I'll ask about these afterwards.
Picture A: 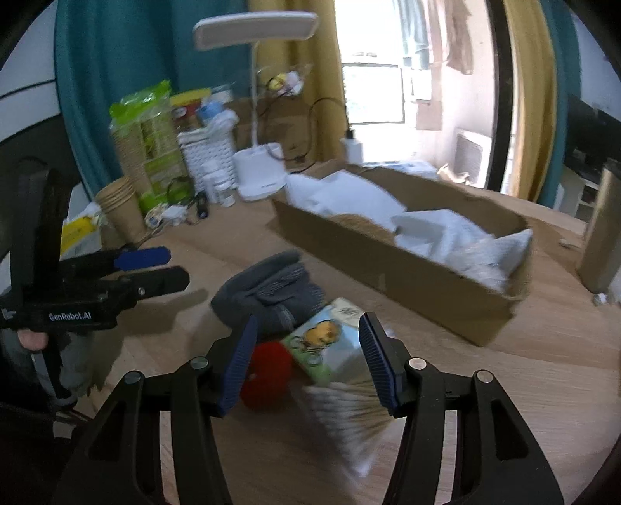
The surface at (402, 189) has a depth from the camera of 264 mm.
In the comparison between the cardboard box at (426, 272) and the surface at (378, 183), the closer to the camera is the cardboard box at (426, 272).
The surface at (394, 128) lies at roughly 2005 mm from the camera.
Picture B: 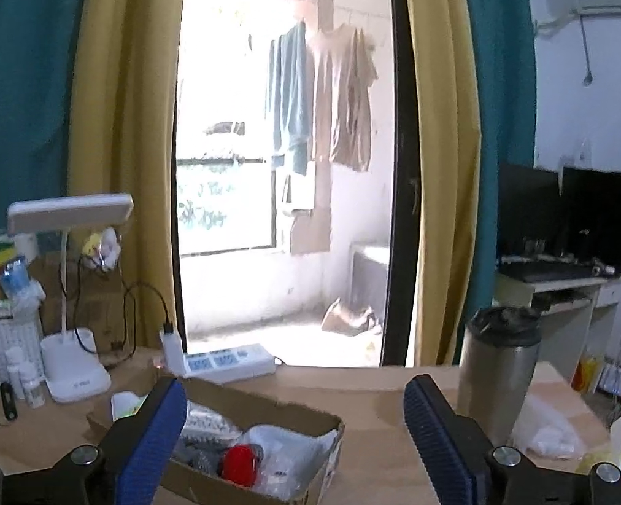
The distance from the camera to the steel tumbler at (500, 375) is 335 mm.
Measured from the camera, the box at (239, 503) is 269 mm away.
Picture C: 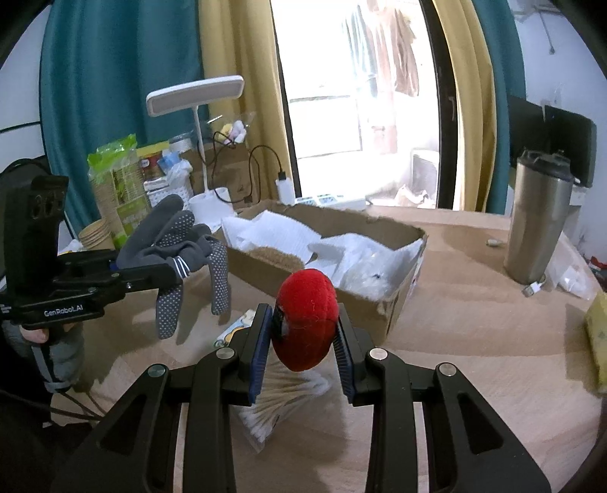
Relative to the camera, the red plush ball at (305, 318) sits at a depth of 97 mm.
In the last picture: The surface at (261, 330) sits 97 mm from the camera.
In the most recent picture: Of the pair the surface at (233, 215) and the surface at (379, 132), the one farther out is the surface at (379, 132).
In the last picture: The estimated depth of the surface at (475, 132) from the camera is 617 mm.
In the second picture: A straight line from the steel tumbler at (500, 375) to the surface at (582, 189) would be 1643 mm long.
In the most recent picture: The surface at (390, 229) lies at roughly 266 mm from the camera.
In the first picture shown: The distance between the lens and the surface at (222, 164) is 414 mm.
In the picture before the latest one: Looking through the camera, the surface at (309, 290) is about 2779 mm away.
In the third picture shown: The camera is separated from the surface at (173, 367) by 204 mm.
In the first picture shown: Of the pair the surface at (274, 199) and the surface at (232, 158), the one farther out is the surface at (232, 158).
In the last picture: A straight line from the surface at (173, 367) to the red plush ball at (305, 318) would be 203 mm long.
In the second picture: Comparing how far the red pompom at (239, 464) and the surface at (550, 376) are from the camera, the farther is the surface at (550, 376).
